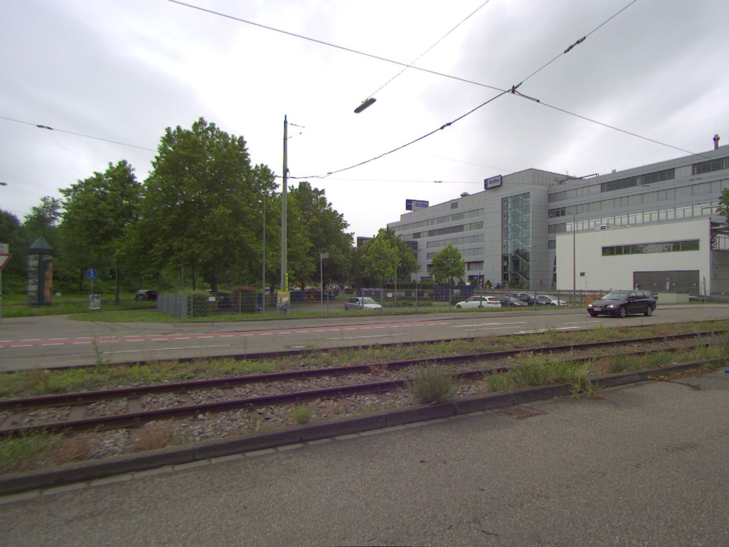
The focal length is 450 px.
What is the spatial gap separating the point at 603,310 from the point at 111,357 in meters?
23.7

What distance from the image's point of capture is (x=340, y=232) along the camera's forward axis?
72.9 metres

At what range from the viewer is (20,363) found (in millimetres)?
9293

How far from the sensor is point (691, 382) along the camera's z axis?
6868mm

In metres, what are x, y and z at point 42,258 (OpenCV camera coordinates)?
(-23.70, -1.06, 33.99)

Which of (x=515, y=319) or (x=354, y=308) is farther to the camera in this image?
(x=354, y=308)

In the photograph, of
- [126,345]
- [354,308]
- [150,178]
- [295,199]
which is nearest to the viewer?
[126,345]

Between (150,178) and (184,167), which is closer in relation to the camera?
(150,178)

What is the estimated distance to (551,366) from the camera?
6.70 meters

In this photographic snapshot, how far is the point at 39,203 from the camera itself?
74.6 meters

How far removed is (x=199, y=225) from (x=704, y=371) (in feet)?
114

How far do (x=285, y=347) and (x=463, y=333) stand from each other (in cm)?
617

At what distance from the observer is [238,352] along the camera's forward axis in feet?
31.8

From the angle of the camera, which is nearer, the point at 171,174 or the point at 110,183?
the point at 171,174

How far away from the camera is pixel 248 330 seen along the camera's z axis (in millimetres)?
16505

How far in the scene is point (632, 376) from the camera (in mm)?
7266

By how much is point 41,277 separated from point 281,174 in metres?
22.6

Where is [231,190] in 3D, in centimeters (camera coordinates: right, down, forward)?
(-1080, -652, 3708)

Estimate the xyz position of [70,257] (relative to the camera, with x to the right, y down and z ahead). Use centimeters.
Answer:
(-4313, -223, 6759)

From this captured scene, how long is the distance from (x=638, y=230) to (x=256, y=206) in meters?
55.2

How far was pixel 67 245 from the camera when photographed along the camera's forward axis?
67.7m

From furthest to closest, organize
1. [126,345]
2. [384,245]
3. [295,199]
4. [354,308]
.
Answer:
[384,245] → [295,199] → [354,308] → [126,345]

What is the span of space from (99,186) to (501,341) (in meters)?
41.8
